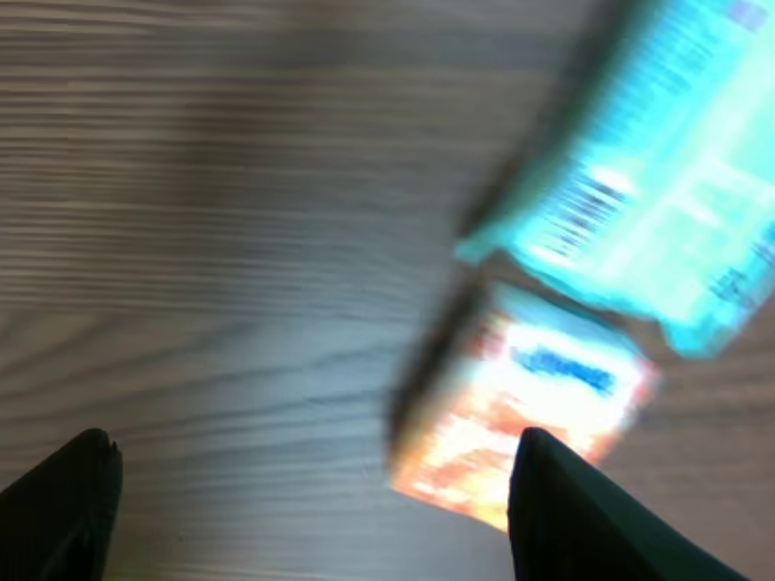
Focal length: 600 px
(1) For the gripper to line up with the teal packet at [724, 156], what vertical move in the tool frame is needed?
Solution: I'd say 2.9 centimeters up.
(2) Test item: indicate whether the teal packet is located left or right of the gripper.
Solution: I'm going with right.
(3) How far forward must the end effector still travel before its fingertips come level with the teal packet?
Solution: It's 7.1 centimeters.
